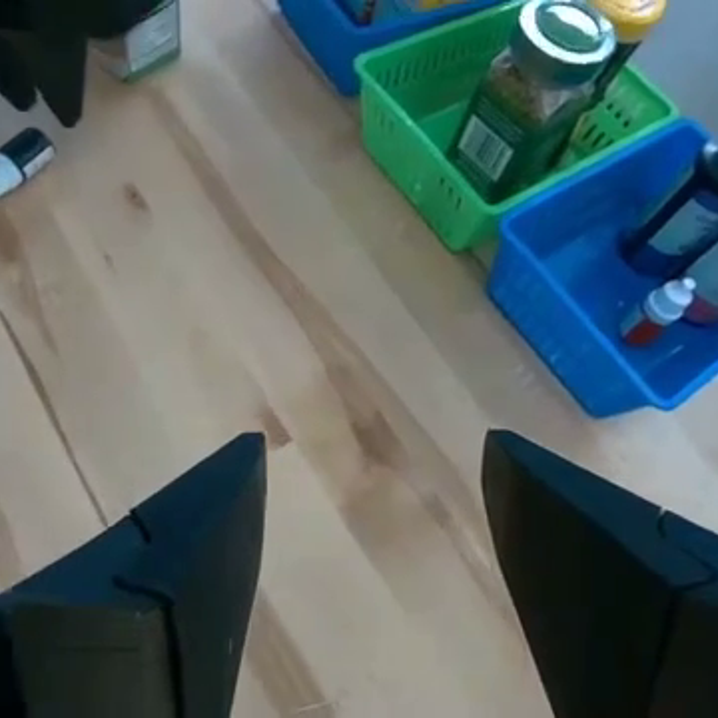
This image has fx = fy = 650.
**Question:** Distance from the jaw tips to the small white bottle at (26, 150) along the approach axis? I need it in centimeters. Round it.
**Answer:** Around 24 centimeters

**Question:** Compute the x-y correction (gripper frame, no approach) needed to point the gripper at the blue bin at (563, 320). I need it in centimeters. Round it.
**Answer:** 10 centimeters to the right; 3 centimeters down

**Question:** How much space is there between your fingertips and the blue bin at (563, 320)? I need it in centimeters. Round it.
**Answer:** Around 22 centimeters

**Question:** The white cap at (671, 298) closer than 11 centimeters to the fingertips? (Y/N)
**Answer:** N

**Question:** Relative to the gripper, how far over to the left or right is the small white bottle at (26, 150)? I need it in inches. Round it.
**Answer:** 6 inches to the left

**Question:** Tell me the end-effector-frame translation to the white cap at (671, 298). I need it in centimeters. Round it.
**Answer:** 16 centimeters to the right; 3 centimeters down; 21 centimeters forward

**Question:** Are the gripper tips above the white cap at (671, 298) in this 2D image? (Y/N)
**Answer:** N

